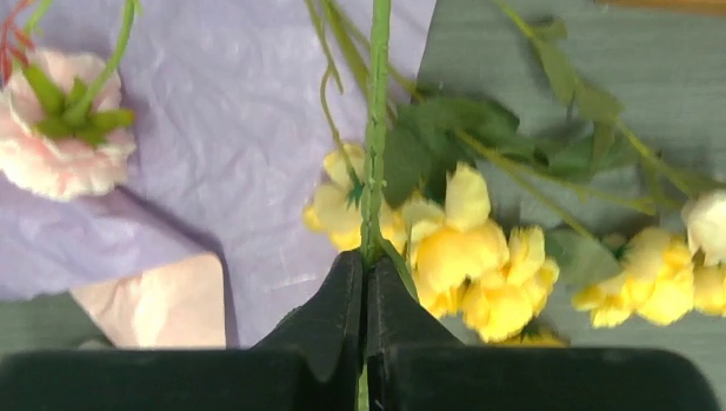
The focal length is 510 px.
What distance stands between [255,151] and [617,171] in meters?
0.208

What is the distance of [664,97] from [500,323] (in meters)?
0.153

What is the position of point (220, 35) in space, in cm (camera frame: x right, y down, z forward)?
(-7.8, -9.4, 28.1)

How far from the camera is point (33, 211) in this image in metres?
0.298

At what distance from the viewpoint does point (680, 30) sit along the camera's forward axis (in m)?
0.265

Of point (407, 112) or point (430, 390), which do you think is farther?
point (407, 112)

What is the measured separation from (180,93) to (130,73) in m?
0.030

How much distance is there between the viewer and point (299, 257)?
12.42 inches

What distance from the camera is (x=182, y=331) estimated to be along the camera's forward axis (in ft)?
1.022

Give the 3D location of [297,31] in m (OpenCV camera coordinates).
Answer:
(-0.036, -0.095, 0.277)

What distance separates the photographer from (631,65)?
271 millimetres

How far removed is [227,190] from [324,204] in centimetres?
6.5

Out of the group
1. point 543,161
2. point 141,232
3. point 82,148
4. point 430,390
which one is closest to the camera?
point 430,390

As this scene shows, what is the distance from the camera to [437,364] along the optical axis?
33 mm

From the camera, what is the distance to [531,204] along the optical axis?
29.6 cm

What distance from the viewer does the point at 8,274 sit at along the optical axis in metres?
0.309

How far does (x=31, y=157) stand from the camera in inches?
9.37

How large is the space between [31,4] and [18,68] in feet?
0.208

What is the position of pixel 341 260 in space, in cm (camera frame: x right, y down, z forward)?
(-0.6, 1.5, 14.0)

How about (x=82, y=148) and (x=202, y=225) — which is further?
(x=202, y=225)

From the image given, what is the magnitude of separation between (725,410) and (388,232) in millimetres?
262

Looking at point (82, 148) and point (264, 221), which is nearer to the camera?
point (82, 148)

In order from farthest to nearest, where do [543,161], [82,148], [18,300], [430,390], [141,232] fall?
[18,300] → [141,232] → [543,161] → [82,148] → [430,390]
